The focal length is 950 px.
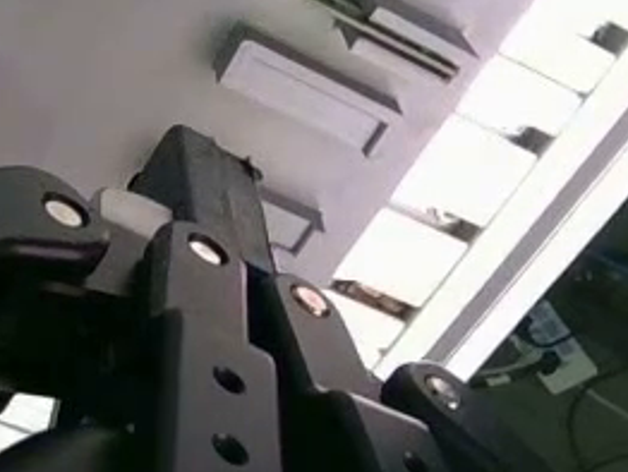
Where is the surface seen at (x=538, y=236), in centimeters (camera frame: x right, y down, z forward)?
(7.8, 0.0, 35.9)

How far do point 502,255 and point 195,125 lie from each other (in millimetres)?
125

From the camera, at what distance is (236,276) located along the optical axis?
124 mm

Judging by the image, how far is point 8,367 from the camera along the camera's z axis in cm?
11.4

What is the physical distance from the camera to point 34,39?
0.286m

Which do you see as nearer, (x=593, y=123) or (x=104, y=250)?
(x=104, y=250)

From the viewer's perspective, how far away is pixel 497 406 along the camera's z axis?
1534mm

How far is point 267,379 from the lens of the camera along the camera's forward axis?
3.99 inches

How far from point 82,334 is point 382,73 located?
20.3cm

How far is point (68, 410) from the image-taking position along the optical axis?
111mm

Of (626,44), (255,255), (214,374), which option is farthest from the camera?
(626,44)

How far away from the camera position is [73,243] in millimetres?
113

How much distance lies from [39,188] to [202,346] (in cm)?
3.5

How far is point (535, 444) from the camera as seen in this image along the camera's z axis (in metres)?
1.590

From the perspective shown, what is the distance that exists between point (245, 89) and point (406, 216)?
0.084 meters

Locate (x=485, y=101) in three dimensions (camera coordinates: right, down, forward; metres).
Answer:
(0.055, -0.044, 0.327)

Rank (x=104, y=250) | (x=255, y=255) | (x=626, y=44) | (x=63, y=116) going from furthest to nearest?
(x=626, y=44), (x=63, y=116), (x=255, y=255), (x=104, y=250)

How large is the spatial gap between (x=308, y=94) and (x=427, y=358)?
13.3 cm

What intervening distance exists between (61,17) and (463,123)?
5.38 inches

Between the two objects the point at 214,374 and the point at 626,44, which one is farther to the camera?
the point at 626,44

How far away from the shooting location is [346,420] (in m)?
0.104

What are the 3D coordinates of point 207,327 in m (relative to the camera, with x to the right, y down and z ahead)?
(-0.012, 0.010, 0.103)

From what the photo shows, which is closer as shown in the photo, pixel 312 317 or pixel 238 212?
pixel 312 317
